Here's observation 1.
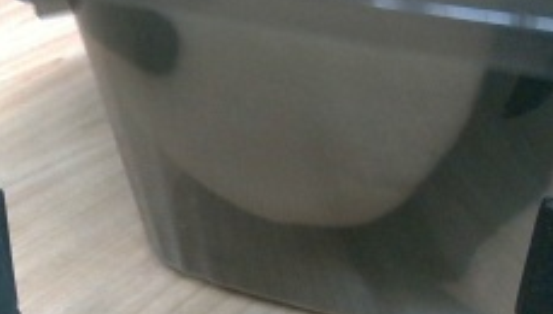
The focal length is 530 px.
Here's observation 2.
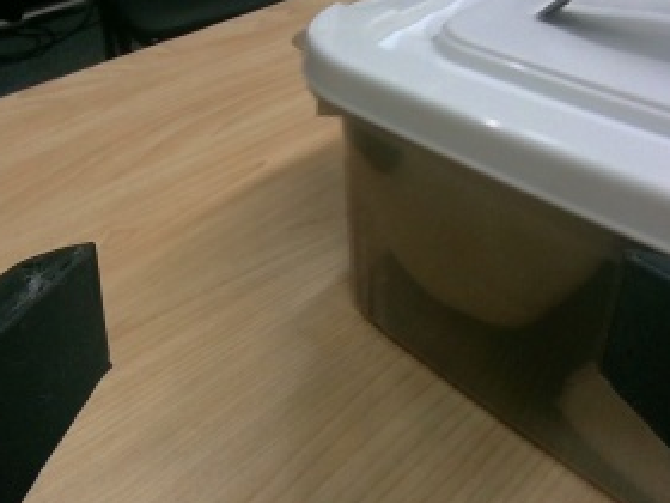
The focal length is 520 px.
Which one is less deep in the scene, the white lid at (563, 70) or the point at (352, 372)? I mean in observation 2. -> The nearer one is the white lid at (563, 70).
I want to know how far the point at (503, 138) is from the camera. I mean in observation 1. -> About 0.113 meters from the camera.
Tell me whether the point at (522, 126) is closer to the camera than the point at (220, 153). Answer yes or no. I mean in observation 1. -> yes
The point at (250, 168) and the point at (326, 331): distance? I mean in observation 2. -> Straight line: 0.131 meters.
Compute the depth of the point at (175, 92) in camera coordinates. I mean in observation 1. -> Looks like 0.132 meters.
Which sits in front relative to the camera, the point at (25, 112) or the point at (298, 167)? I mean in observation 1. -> The point at (298, 167) sits closer.
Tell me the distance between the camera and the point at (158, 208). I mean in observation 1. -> Roughly 0.168 meters.
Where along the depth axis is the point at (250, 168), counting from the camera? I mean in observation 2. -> Somewhere near 0.329 meters.
